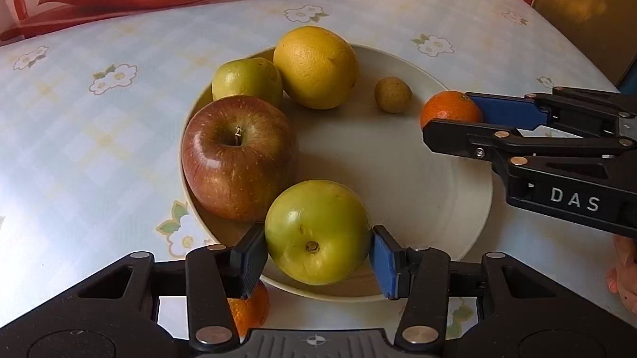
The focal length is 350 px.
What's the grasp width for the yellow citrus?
Somewhere near 5.6 centimetres.
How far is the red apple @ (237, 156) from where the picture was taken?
I'd say 14.9 centimetres.
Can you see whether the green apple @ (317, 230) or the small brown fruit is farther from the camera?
The small brown fruit is farther.
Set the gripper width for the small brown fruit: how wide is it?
I'd say 2.6 centimetres.
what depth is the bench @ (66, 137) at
20.4 centimetres, roughly.
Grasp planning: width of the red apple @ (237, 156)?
About 5.4 centimetres.
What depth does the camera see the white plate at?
That's 19.8 centimetres.
